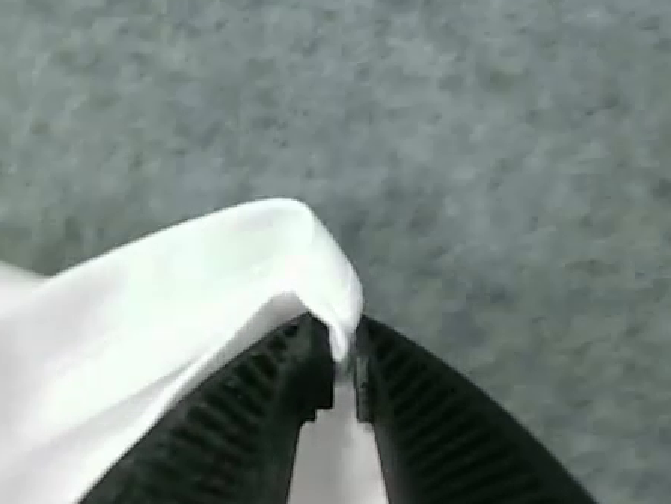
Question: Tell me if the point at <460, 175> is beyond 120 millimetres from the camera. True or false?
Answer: True.

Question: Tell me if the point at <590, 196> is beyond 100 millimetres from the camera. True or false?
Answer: True.

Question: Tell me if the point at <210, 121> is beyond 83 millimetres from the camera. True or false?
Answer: True.

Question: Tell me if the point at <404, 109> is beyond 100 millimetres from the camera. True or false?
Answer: True.

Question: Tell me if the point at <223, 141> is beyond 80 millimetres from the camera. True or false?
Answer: True.

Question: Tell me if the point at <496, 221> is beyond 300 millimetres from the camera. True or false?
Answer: False.

